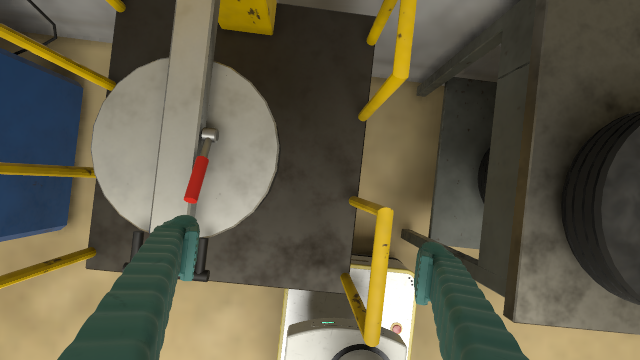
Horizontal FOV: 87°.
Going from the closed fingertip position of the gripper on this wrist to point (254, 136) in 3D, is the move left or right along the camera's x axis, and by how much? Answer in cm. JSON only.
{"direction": "left", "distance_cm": 8.2}

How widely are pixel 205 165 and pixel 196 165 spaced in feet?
0.036

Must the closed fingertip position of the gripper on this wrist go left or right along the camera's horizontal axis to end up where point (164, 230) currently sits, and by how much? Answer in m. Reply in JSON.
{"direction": "left", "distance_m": 0.106}

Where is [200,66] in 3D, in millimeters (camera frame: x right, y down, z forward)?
(-157, -149, 447)

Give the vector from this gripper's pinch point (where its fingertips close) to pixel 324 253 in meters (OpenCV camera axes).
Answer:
(0.021, 0.106, 0.497)

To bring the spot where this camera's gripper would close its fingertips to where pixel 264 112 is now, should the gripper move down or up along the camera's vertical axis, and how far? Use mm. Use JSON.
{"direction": "up", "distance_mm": 161}

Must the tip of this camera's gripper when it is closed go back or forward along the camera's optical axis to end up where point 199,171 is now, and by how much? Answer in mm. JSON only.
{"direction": "forward", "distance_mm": 127}

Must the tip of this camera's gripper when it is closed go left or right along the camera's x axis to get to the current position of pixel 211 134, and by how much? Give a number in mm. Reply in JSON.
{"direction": "left", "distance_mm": 134}

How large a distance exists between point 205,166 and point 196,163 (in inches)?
0.45

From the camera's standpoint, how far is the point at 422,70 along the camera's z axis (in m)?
1.449

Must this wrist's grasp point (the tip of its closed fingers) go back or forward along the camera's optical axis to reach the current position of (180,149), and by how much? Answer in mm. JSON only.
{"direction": "forward", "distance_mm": 149}

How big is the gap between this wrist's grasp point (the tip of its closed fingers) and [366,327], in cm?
24.6

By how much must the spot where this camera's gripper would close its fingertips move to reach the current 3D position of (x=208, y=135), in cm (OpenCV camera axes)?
(-13.8, -12.5, 15.5)

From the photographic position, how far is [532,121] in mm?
712

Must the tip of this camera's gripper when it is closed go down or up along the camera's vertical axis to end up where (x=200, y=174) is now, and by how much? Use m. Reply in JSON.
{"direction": "up", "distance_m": 0.072}

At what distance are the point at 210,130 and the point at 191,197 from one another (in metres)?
0.100

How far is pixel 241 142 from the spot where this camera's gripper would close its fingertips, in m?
0.239

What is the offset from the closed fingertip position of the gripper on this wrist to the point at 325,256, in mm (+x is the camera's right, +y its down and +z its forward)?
(23, 113, 497)

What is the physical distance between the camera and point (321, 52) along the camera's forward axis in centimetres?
79.5

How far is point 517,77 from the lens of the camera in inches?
32.14
